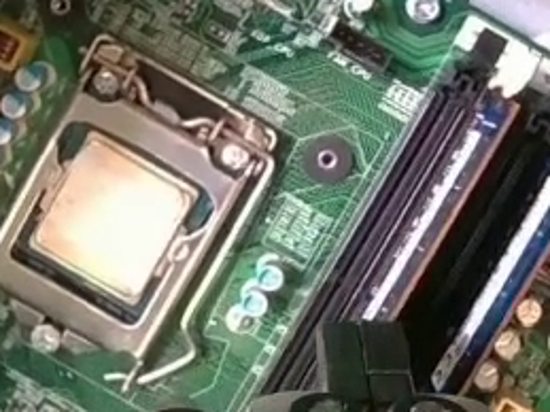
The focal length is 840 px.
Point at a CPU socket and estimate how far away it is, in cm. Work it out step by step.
Pixel: (136, 198)
Edge pixels: (77, 332), (200, 88)
Size in pixels = sqrt((200 - 77)^2 + (332 - 88)^2) = 273 px
True size: about 6.7 cm
Depth = focal length * true size / size in pixels = 840 * 6.7 / 273 = 20.6 cm
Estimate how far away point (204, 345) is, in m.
0.21
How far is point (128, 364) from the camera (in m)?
0.21
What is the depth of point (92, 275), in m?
0.20
